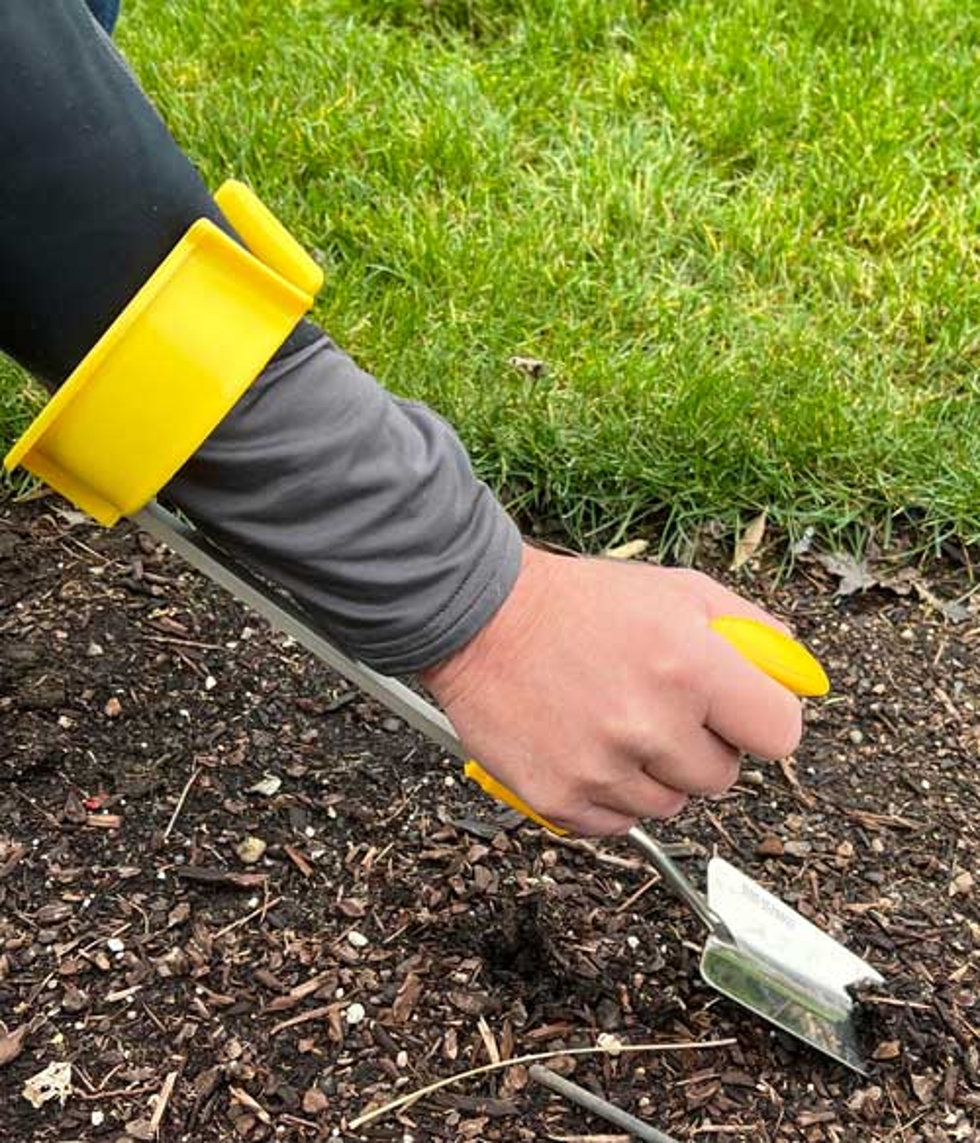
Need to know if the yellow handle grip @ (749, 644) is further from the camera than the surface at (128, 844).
No
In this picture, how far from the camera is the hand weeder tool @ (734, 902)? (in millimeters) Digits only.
815
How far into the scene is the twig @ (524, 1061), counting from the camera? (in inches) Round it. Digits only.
31
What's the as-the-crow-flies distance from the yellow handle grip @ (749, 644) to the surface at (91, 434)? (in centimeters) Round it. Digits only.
20
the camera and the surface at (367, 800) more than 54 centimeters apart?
Yes
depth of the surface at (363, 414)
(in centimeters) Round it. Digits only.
63
